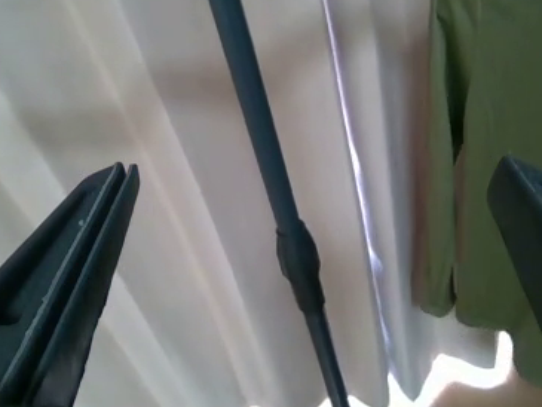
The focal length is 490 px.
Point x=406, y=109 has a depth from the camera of 609 mm.
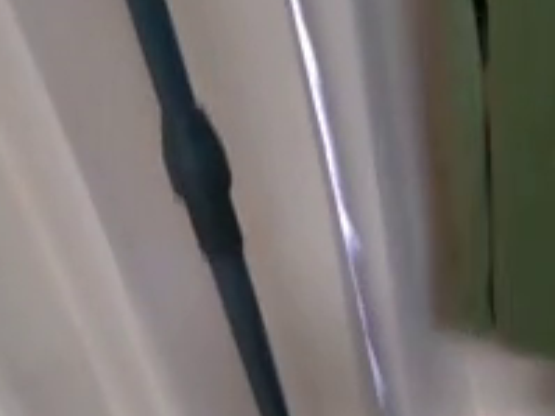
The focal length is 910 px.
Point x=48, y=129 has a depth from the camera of 740 mm.
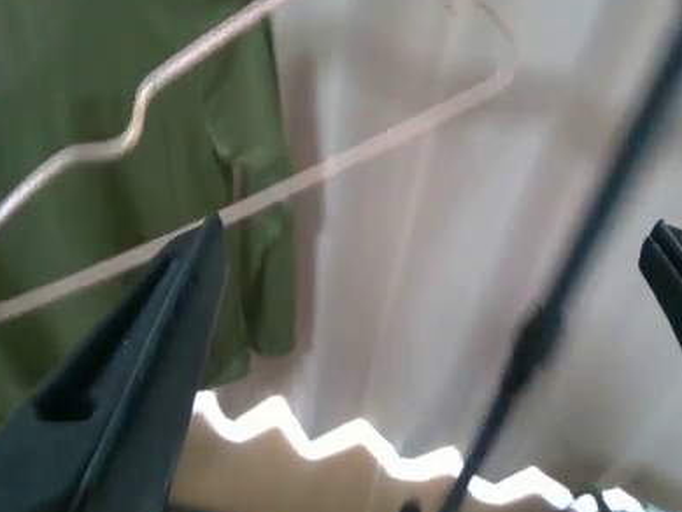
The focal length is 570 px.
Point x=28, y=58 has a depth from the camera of 450 mm.
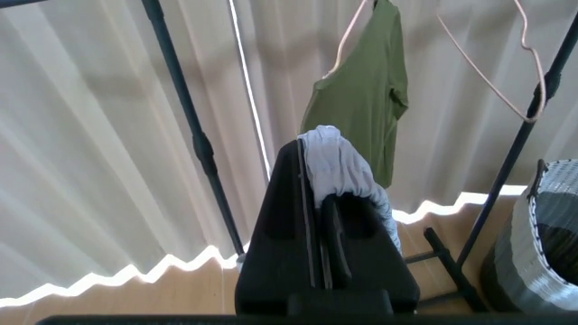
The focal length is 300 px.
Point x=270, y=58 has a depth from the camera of 712 mm.
